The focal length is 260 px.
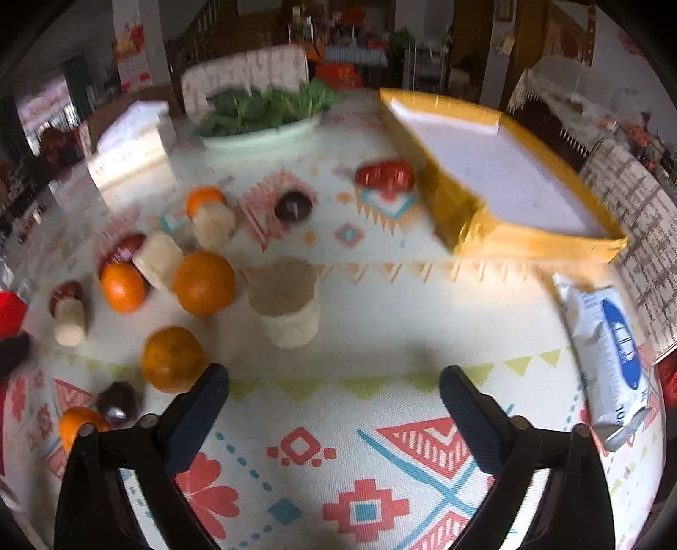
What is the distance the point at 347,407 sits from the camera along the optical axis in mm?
109

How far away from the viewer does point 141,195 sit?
223mm

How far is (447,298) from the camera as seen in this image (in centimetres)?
14.1

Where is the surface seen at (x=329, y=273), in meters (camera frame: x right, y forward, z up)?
(-0.003, 0.152, 0.011)

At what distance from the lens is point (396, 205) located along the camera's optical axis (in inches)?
7.46

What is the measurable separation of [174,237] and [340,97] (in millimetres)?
419

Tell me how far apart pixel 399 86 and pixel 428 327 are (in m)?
3.819

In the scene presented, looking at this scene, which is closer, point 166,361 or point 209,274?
point 166,361

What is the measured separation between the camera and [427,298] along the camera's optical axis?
14.2cm

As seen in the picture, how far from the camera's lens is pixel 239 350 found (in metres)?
0.125

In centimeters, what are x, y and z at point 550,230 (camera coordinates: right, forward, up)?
(20.6, 17.9, 5.9)

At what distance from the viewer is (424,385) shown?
4.47 inches

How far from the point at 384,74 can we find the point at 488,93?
1324mm

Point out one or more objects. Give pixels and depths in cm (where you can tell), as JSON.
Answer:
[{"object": "wipes packet", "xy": [609, 351]}, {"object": "orange", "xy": [204, 283], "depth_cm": 11.7}, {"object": "red date", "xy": [385, 174], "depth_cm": 17.8}, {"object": "yellow tray", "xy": [474, 220], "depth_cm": 12.8}, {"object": "tissue box", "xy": [129, 144]}, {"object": "pale chunk", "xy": [289, 303], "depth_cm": 10.5}]

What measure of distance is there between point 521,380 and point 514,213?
0.156 m

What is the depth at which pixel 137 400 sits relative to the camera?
0.104m

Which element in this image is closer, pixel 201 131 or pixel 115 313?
pixel 115 313
